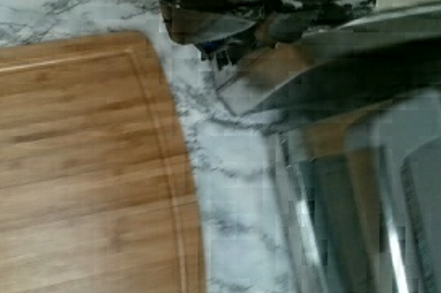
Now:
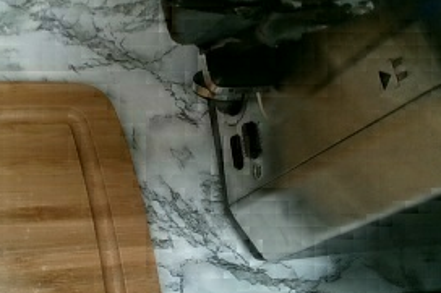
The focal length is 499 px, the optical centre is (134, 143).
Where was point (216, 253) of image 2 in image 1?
[213, 115]
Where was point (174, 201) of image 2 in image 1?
[188, 90]
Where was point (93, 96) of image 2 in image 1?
[138, 37]
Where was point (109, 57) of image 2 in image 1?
[143, 8]
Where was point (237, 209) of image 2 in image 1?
[222, 90]
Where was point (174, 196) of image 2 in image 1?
[188, 87]
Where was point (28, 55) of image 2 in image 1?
[97, 14]
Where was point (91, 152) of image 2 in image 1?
[141, 70]
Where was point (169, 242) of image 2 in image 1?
[187, 112]
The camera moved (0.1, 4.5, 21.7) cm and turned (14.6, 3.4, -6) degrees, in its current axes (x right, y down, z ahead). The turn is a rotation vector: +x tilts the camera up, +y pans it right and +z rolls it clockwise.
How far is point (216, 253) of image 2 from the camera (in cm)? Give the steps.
In image 1: (213, 115)
Lens distortion: small
Corrected for the turn = (213, 115) rotated by (-14.6, -3.4, 6) degrees = (180, 250)
Shift in x = 180 - 216 = -36 px
Pixels from centre = 180 - 134 = 46 px
Depth = (focal length * move right - pixels from centre * move ahead) / shift = (499 * 0.1 - 46 * 21.7) / (-36) = (49.9 - 998.2) / (-36) = -948.3 / (-36) = 26.3 cm
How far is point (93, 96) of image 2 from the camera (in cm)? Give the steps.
In image 1: (138, 37)
Lens distortion: small
Corrected for the turn = (138, 37) rotated by (-14.6, -3.4, 6) degrees = (113, 165)
Shift in y = 165 - 96 = 69 px
Pixels from centre = 165 - 143 = 22 px
Depth = (focal length * move down - pixels from centre * move ahead) / shift = (499 * 4.5 - 22 * 21.7) / 69 = (2245.5 - 477.4) / 69 = 1768.1 / 69 = 25.6 cm
